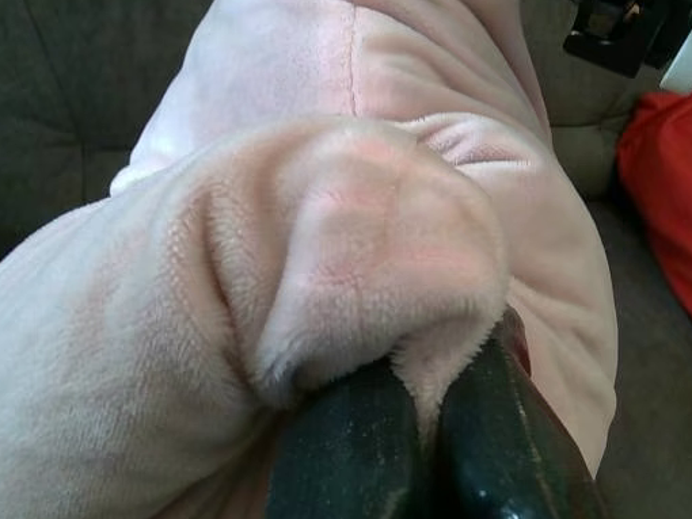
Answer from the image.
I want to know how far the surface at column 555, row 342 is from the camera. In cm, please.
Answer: 12.7 centimetres
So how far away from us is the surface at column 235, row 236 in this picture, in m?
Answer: 0.065 metres
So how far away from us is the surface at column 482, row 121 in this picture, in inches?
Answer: 5.8 inches
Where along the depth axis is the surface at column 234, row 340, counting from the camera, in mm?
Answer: 61 millimetres
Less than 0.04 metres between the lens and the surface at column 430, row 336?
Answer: no
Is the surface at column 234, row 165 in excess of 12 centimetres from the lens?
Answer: no
